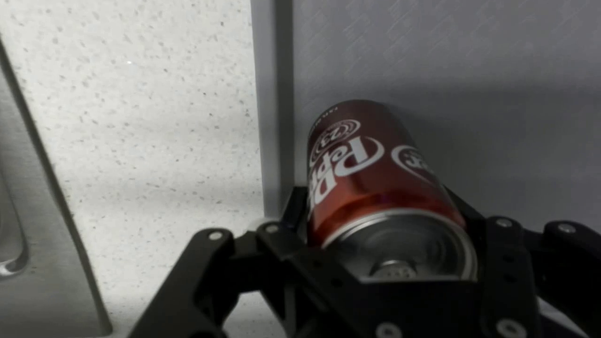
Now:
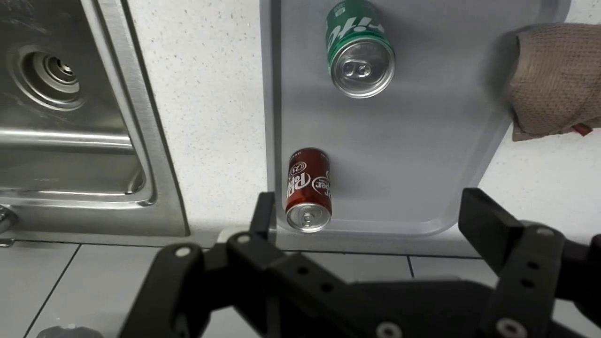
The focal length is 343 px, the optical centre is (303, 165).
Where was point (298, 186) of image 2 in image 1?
[348, 167]
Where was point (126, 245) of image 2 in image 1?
out of view
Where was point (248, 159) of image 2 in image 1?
[216, 147]
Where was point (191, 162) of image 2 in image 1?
[91, 161]
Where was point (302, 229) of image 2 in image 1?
hidden
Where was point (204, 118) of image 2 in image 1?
[102, 33]
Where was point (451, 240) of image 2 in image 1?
out of view
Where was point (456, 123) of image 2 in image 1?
out of view
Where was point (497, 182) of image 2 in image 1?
out of view
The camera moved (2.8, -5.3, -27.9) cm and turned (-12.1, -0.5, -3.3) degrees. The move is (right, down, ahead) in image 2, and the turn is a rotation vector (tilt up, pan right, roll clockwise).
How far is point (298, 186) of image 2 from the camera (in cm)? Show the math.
Same point in image 1: (348, 167)
Lens distortion: small
With the camera's turn undone = (348, 167) rotated by (12.1, 0.5, 3.3) degrees = (354, 96)
Shift in y = 96 - 186 = -90 px
Pixels from centre = 96 - 165 = -69 px
Depth = (focal length * move down - pixels from centre * move ahead) / shift = (343 * (-5.3) - (-69) * (-27.9)) / (-90) = (-1817.9 - 1925.1) / (-90) = -3743 / (-90) = 41.6 cm
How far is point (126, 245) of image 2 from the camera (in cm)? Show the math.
Same point in image 1: out of view, so can't triangulate
Depth by eye ≈ 63.3 cm
